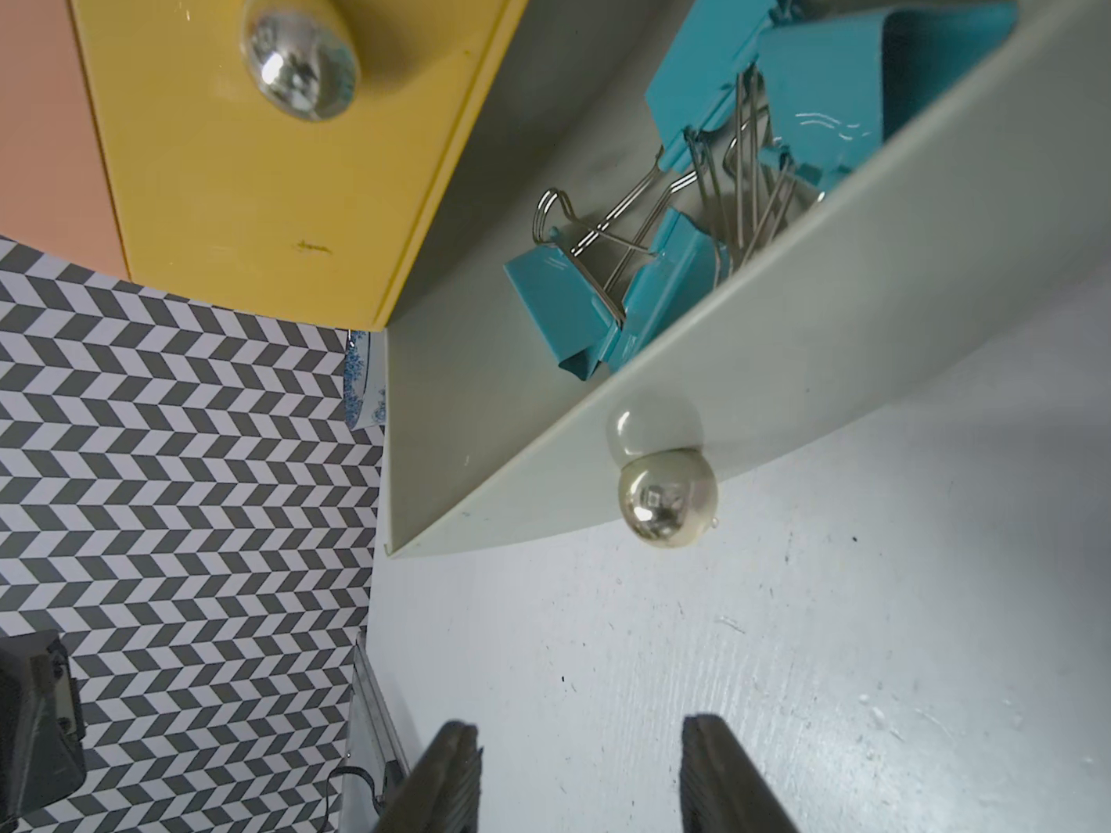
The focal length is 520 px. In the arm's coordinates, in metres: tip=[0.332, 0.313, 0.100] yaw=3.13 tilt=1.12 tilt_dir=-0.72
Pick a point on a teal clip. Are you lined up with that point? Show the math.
Teal clip: at (853, 74)
Where the gripper would land if it went straight down: (817, 673)
Offset right in the image ~ 0.046 m
Offset up in the image ~ 0.104 m
Image right, in the arm's axes = (cos(yaw), sin(yaw)) = (cos(3.13), sin(3.13)) = (-1.000, 0.012)
Image up, in the arm's axes = (-sin(yaw), cos(yaw)) = (-0.012, -1.000)
Move = offset right * image right + offset up * image up = 0.046 * (-1.000, 0.012) + 0.104 * (-0.012, -1.000) = (-0.047, -0.103) m
Goal = tip + move = (0.332, 0.313) + (-0.047, -0.103) = (0.285, 0.210) m
Length of the move = sqrt((-0.047)**2 + (-0.103)**2) = 0.113 m
Lined up (within 0.02 m)? 0.113 >= 0.02, so no
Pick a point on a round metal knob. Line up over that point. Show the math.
Round metal knob: at (296, 35)
Where the gripper would land if it went straight down: (817, 673)
Offset right in the image ~ -0.010 m
Offset up in the image ~ 0.115 m
Image right, in the arm's axes = (cos(yaw), sin(yaw)) = (cos(3.13), sin(3.13)) = (-1.000, 0.012)
Image up, in the arm's axes = (-sin(yaw), cos(yaw)) = (-0.012, -1.000)
Move = offset right * image right + offset up * image up = -0.010 * (-1.000, 0.012) + 0.115 * (-0.012, -1.000) = (0.009, -0.115) m
Goal = tip + move = (0.332, 0.313) + (0.009, -0.115) = (0.341, 0.198) m
Length of the move = sqrt(0.009**2 + (-0.115)**2) = 0.115 m
Lined up before the move (within 0.02 m)? 0.115 >= 0.02, so no
